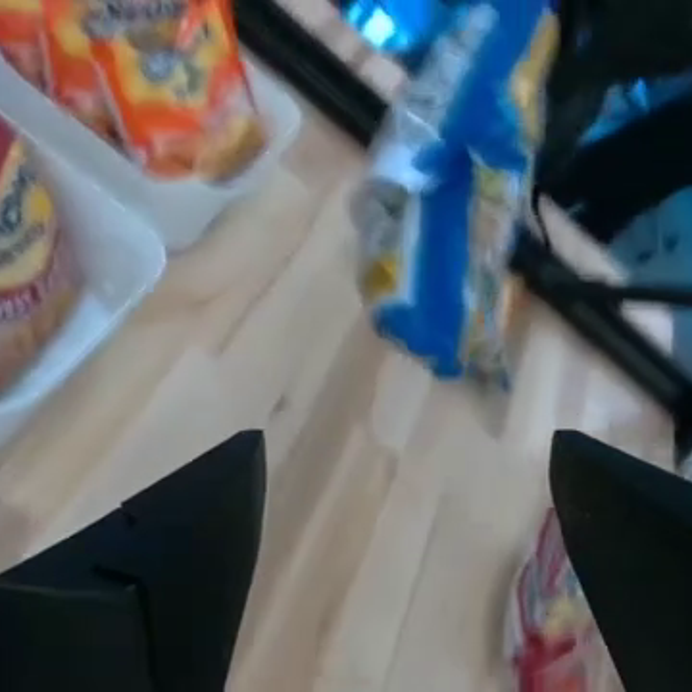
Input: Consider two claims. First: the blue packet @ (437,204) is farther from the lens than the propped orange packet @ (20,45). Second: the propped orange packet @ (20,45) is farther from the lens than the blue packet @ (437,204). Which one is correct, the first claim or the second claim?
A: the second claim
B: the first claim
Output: A
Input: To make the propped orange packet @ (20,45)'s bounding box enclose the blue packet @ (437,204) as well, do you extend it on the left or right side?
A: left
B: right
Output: B
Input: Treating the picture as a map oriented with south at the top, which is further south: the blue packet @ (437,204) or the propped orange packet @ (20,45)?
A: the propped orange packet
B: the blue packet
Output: A
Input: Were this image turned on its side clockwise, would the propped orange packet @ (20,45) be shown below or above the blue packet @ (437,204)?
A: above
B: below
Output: A
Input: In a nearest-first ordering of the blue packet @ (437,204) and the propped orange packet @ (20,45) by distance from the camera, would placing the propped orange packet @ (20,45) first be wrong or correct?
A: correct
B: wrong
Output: B
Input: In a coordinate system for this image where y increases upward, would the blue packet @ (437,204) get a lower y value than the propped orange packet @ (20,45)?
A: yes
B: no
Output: A
